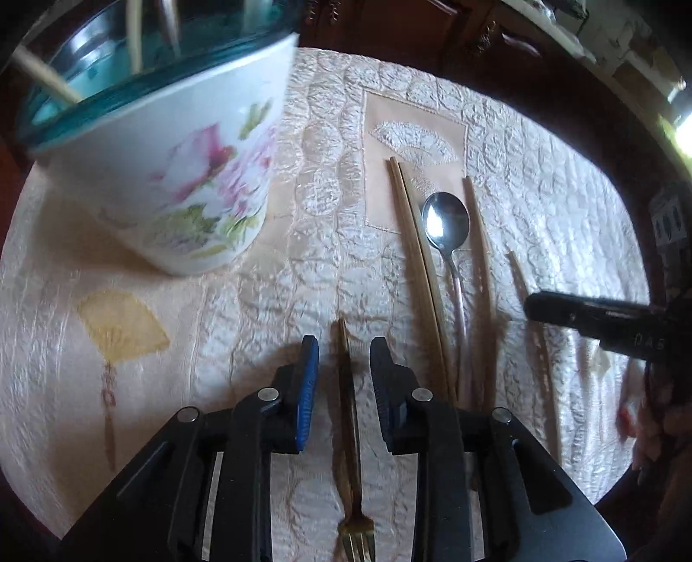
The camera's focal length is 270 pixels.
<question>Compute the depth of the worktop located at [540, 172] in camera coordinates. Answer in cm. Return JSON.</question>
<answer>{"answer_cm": 21.4}</answer>
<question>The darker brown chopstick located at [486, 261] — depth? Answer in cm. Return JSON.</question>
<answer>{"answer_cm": 16.8}</answer>
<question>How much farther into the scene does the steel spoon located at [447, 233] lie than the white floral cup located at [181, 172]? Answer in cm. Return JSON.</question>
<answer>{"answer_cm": 10.4}</answer>
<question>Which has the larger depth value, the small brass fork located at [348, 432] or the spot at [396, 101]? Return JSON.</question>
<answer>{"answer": "spot at [396, 101]"}</answer>
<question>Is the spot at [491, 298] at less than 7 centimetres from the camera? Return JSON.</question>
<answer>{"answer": false}</answer>
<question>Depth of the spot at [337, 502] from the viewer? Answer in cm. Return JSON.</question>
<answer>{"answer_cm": 9.7}</answer>
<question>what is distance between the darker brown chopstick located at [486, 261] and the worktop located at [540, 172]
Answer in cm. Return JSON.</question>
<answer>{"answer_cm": 16.4}</answer>
